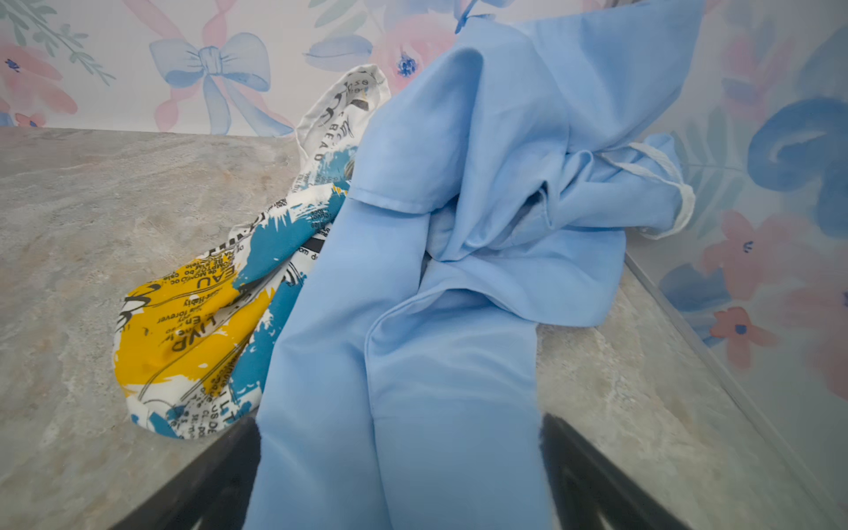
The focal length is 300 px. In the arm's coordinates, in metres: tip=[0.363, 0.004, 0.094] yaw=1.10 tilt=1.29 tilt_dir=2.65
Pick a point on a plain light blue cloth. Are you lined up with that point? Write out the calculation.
Plain light blue cloth: pixel (399, 418)
Where the gripper would land if lowered straight down: (393, 484)
Gap right in the picture ≈ 0.002 m
Gap up in the picture ≈ 0.025 m
Picture right, in the arm's axes = (cos(yaw), sin(yaw)) = (cos(1.10), sin(1.10)) = (0.454, 0.891)
Picture up, in the arm's axes = (-sin(yaw), cos(yaw)) = (-0.891, 0.454)
Move = gap right · picture right + gap up · picture up = 0.002 · (0.454, 0.891) + 0.025 · (-0.891, 0.454) = (-0.021, 0.013) m
New position = tip + move = (0.363, 0.004) + (-0.021, 0.013) = (0.342, 0.017) m
Length of the move = √((-0.021)² + 0.013²) = 0.025 m
Lined up (within 0.02 m)? 0.025 ≥ 0.02, so no
